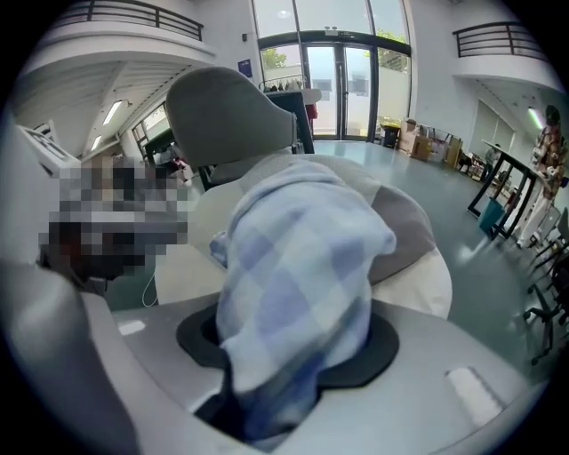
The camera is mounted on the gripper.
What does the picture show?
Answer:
A wide-angle view of a checked cloth at a gripper, with a chair and a large room with glass doors behind it.
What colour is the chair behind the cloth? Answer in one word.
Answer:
Grey
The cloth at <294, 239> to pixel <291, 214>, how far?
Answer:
1.6cm.
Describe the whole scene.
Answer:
A blue and white checked cloth is bunched up in the foreground, held close to the camera over a pale surface. A grey chair stands behind it, in a large, bright room with glass doors at the back. Cardboard boxes sit near the doors, and there are railings along the upper level on both sides.
